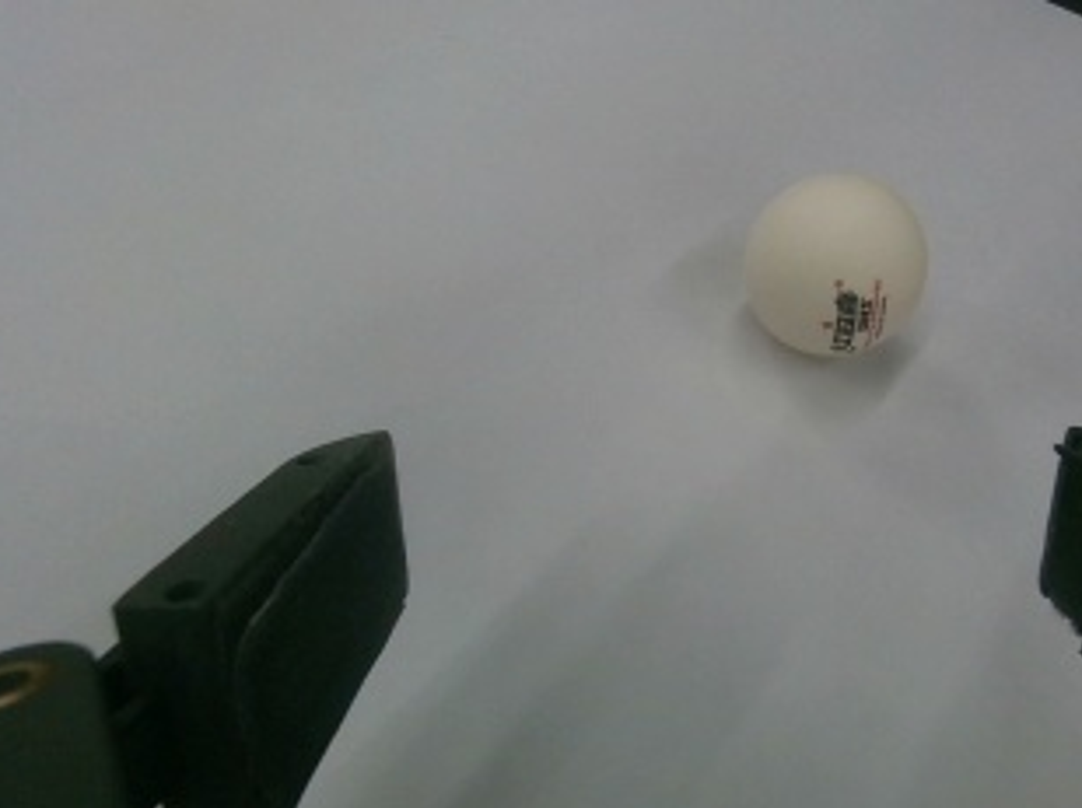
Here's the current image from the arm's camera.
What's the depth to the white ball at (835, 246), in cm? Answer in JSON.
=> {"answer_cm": 15.3}
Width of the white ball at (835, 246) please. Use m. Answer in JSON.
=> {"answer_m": 0.037}
